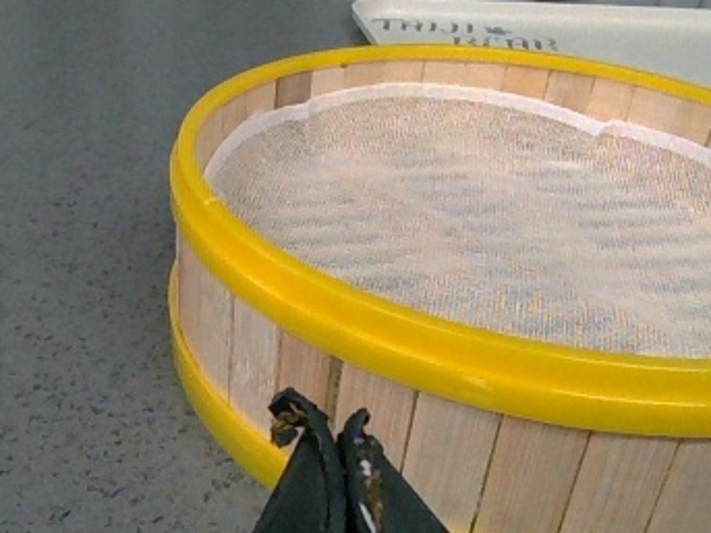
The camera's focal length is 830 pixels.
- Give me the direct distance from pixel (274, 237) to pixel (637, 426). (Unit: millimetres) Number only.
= 135
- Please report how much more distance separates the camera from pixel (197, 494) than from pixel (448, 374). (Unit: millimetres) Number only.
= 39
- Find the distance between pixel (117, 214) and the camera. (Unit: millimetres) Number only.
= 335
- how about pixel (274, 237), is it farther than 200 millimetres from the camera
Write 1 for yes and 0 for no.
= 1
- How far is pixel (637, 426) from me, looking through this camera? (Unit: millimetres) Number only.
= 168
